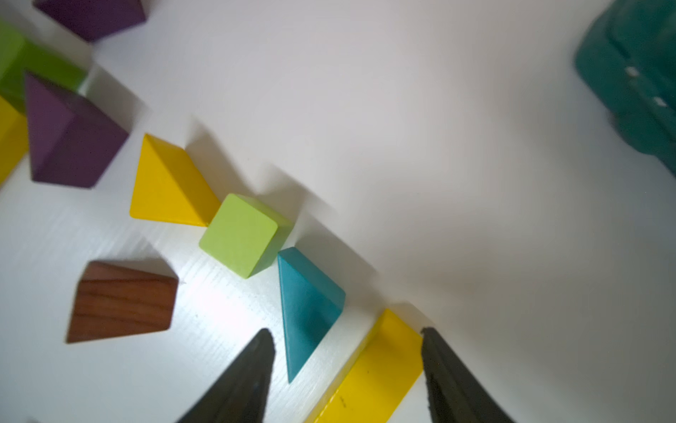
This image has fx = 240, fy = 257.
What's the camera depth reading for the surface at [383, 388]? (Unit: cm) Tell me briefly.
About 12.7 centimeters from the camera.
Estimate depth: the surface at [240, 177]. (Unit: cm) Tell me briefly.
About 14.8 centimeters.
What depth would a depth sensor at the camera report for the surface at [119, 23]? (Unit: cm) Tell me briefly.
The surface at [119, 23] sits about 14.9 centimeters away.
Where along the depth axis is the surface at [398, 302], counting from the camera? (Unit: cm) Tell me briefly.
About 14.3 centimeters.
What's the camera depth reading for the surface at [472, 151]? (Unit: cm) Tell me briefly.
The surface at [472, 151] sits about 14.3 centimeters away.
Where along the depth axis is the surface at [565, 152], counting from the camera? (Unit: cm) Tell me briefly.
I'd say 14.1 centimeters.
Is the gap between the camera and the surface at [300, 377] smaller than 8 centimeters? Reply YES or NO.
NO
